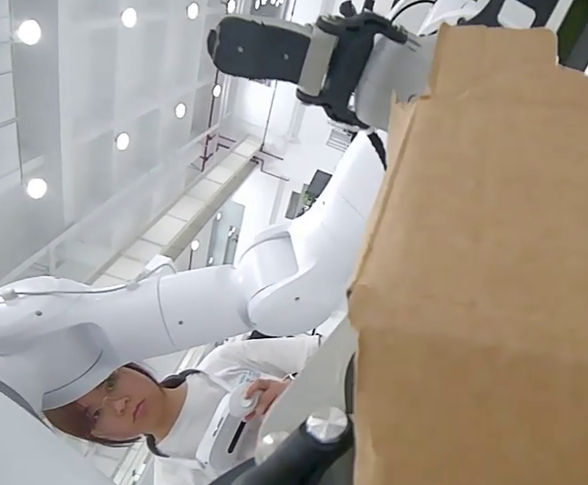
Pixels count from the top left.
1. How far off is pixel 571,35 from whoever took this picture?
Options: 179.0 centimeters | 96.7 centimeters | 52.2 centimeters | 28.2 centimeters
96.7 centimeters
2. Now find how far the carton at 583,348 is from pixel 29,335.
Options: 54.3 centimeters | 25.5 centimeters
54.3 centimeters
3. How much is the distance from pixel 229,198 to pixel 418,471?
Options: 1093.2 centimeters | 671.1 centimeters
671.1 centimeters
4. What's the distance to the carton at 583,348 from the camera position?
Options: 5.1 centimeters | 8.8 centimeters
5.1 centimeters
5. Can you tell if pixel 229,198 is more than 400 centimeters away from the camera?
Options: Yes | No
Yes
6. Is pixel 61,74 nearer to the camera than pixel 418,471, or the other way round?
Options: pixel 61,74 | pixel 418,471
pixel 418,471
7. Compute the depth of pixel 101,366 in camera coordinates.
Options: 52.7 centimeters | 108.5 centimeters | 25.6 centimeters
52.7 centimeters
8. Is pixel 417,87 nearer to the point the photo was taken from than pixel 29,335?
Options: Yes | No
Yes
